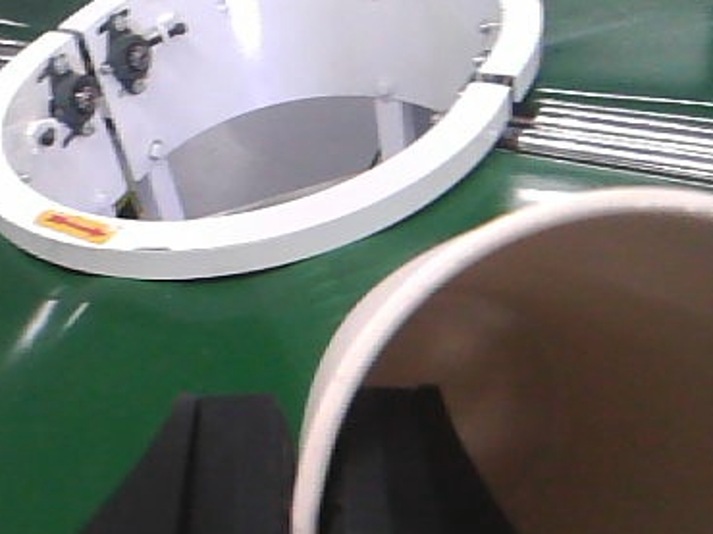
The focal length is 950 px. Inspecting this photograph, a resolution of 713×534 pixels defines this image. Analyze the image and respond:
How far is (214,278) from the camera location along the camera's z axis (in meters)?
0.772

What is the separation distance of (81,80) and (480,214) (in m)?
0.528

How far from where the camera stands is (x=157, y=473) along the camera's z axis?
101mm

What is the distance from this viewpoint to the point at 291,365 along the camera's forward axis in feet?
2.270

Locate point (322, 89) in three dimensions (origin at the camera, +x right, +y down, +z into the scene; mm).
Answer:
(-46, -245, 1298)

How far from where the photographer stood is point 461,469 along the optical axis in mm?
106

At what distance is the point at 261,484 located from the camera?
0.337 feet

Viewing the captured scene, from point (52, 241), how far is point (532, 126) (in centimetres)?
44.0

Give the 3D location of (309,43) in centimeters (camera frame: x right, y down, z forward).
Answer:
(-6.2, -29.9, 125.5)

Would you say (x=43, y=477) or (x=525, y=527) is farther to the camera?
(x=43, y=477)

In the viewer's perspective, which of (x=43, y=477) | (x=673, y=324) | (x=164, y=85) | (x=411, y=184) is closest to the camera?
(x=673, y=324)

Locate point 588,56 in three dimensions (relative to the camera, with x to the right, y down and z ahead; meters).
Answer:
(0.232, -0.211, 0.958)

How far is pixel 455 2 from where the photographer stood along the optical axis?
109.7 cm

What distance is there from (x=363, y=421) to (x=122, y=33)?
108.8 centimetres

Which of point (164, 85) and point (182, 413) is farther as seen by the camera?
point (164, 85)

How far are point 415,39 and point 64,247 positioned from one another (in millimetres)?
584

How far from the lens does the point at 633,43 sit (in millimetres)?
966

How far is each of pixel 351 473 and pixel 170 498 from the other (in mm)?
20

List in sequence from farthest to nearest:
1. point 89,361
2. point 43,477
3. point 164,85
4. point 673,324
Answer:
point 164,85
point 89,361
point 43,477
point 673,324

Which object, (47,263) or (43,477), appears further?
(47,263)

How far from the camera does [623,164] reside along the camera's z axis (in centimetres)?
82.2

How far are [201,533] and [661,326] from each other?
10.0cm

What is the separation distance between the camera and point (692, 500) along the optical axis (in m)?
0.177
